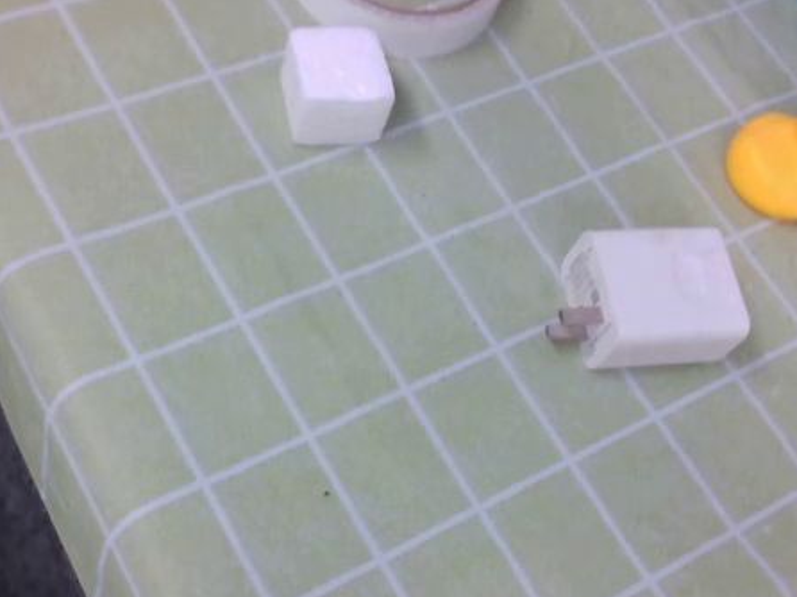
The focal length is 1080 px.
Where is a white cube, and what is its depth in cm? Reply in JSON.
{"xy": [336, 84], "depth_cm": 37.9}
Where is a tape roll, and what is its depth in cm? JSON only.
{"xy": [433, 31], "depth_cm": 41.7}
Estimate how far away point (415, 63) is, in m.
0.424
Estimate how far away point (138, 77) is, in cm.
39.5
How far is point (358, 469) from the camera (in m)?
0.352
